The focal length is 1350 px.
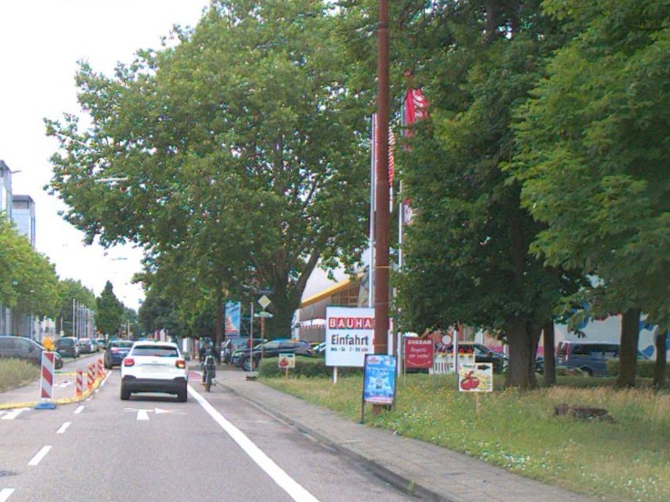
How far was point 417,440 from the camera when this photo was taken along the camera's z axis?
21780 millimetres

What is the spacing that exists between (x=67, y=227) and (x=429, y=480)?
62.7 meters

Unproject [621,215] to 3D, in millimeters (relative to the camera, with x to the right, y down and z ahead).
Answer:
(4083, -464, 19877)

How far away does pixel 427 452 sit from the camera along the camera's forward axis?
64.0ft

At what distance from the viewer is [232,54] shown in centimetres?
7371

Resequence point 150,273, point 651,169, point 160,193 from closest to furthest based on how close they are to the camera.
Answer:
point 651,169, point 160,193, point 150,273

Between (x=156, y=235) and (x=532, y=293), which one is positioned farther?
(x=156, y=235)

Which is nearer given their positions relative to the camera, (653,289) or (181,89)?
(653,289)

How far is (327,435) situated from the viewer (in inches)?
943

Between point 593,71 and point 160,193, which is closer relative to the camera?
point 593,71

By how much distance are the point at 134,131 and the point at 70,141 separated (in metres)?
5.62

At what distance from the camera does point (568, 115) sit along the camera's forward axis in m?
22.0

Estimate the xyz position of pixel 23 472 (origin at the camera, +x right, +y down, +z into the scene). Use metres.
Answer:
(-3.83, 2.60, 16.36)

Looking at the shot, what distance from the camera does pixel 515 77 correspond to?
37.5m

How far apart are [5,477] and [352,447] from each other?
7042 millimetres

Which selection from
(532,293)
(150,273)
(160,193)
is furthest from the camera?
(150,273)

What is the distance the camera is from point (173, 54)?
73813 millimetres

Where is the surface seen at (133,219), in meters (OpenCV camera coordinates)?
(-11.06, -1.64, 74.12)

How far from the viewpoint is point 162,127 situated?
72.2 meters

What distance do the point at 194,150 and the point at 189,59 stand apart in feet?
28.3

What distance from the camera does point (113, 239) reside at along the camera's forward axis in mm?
72961

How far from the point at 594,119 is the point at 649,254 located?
3373mm

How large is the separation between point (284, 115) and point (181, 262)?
14694mm
